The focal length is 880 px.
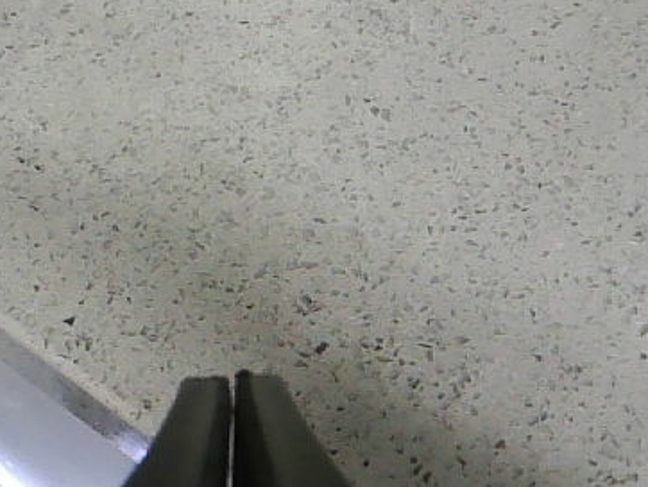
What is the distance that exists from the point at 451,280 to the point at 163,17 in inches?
5.14

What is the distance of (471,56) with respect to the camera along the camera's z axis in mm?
286

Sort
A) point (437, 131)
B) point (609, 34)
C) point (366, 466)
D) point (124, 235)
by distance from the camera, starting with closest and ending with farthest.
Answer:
point (366, 466)
point (124, 235)
point (437, 131)
point (609, 34)

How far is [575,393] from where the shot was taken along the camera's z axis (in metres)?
0.227

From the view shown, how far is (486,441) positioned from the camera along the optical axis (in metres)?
0.220

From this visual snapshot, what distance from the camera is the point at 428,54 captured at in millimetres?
286

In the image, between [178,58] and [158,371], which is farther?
[178,58]

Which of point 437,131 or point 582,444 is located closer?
point 582,444

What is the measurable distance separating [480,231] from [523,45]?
2.91 inches

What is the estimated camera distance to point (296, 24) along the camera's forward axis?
0.952 feet

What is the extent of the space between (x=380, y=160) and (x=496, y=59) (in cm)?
5.5

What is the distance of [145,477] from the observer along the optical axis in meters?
0.085

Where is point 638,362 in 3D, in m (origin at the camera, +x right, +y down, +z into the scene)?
(0.078, 0.030, 0.233)

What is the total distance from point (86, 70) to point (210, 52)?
4.0 cm

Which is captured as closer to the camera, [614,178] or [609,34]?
[614,178]

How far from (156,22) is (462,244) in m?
0.125

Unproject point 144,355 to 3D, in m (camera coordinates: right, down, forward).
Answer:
(-0.047, 0.029, 0.226)

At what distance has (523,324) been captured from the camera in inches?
9.29

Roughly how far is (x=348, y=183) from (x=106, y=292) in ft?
0.249

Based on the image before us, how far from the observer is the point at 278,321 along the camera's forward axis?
9.17 inches

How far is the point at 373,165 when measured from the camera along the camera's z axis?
0.856 feet

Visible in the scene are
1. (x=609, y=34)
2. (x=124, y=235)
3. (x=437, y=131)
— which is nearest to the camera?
(x=124, y=235)

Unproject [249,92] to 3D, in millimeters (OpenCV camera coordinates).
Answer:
(-23, -47, 274)
